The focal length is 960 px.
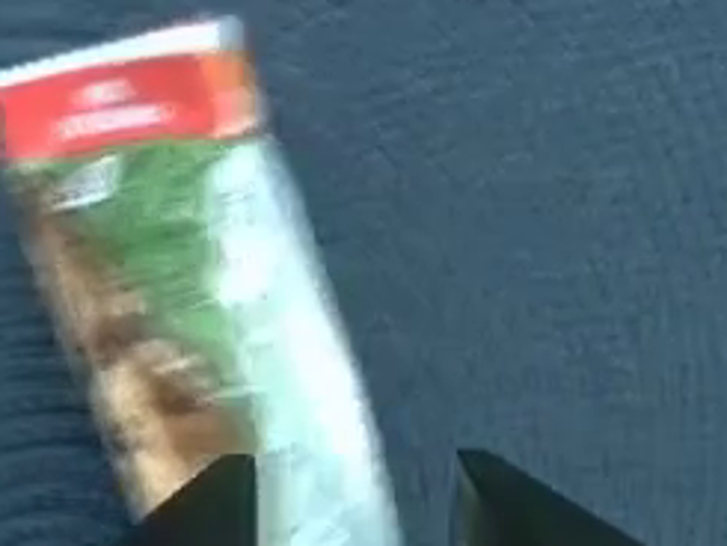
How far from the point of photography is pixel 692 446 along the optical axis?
20.5 centimetres

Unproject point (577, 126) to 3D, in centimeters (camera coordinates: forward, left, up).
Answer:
(17.9, -3.8, 2.6)

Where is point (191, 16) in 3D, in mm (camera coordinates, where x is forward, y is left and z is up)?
(144, 26, 38)

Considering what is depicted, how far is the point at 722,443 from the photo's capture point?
20.9cm

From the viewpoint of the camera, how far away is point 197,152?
0.124m

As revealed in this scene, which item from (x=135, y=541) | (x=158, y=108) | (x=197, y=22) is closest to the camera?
(x=135, y=541)

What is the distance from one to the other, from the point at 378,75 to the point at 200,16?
0.031 m

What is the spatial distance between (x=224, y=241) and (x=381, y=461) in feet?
0.205

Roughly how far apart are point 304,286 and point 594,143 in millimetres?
74

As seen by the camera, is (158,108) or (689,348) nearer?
(158,108)

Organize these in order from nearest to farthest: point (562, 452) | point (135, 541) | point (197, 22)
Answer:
point (135, 541)
point (197, 22)
point (562, 452)

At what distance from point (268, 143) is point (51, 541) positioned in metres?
0.071

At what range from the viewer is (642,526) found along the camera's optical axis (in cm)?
20.2

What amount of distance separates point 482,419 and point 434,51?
2.62 inches

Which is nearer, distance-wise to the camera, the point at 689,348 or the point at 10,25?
the point at 10,25

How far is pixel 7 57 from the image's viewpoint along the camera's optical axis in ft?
0.436

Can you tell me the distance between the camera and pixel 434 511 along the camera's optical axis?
17.8cm

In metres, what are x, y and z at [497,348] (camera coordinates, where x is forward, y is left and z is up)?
(0.179, -0.024, -0.014)

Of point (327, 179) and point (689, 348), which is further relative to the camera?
point (689, 348)

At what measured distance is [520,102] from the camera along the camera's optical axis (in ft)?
0.567

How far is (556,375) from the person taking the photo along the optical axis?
0.609ft

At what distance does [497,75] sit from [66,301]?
84 millimetres

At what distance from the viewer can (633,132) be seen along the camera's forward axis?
185mm
